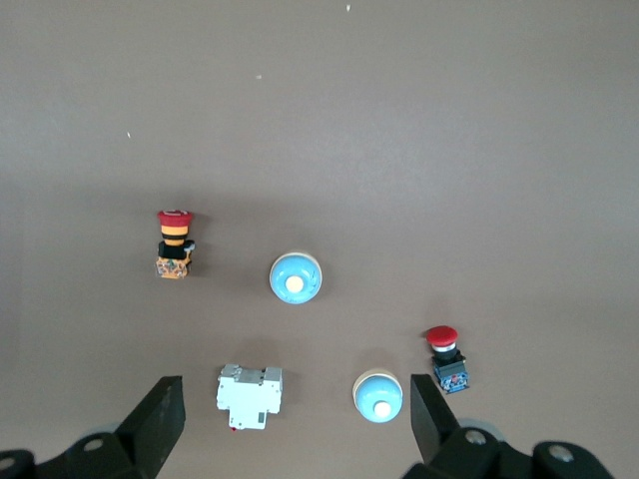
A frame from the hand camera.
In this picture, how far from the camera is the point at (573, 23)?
approx. 44.6 cm
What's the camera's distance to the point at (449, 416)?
approx. 11.7 cm
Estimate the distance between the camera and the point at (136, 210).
approx. 46.5 cm
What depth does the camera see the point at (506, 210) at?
approx. 47.8 cm
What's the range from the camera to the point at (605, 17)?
approx. 44.5 cm
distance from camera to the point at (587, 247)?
approx. 48.8 cm
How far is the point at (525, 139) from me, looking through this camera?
approx. 46.5 cm
